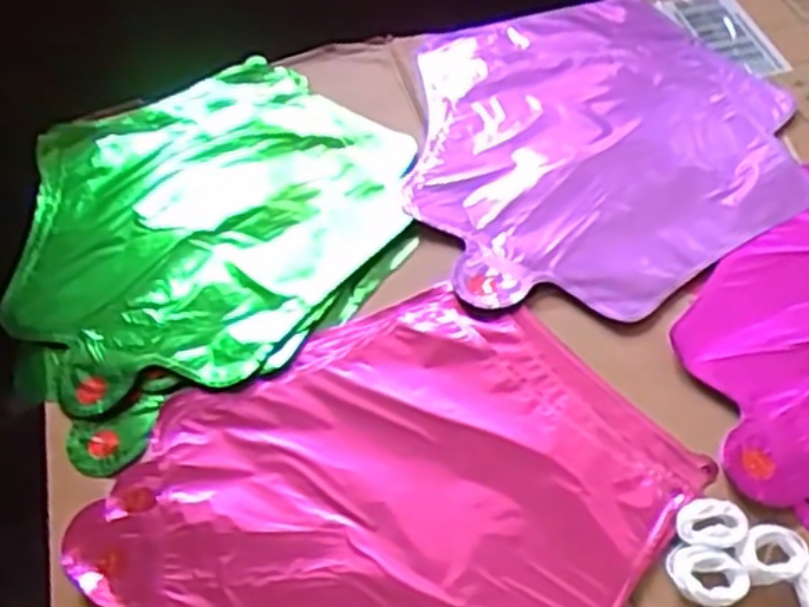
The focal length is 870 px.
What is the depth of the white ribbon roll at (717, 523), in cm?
39.3
